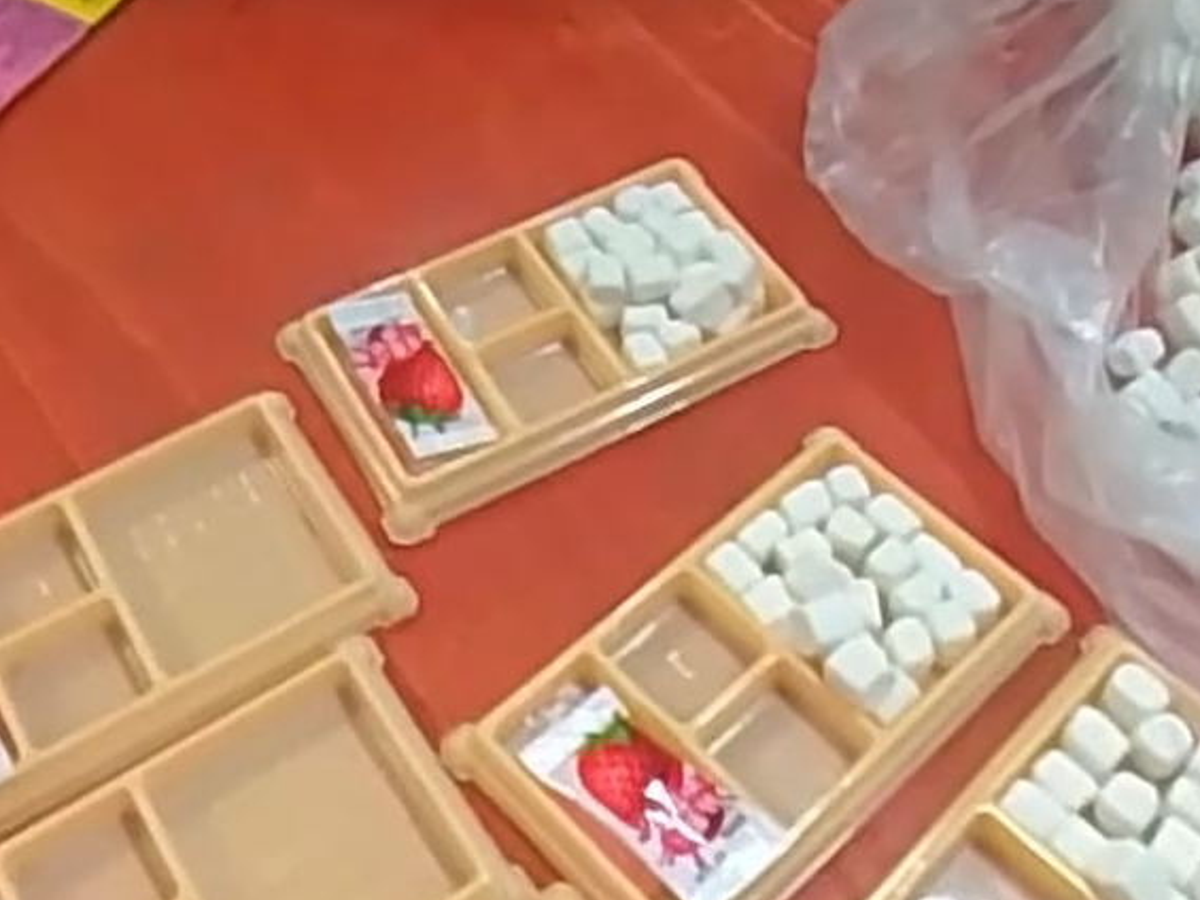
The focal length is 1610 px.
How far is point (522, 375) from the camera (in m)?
0.444
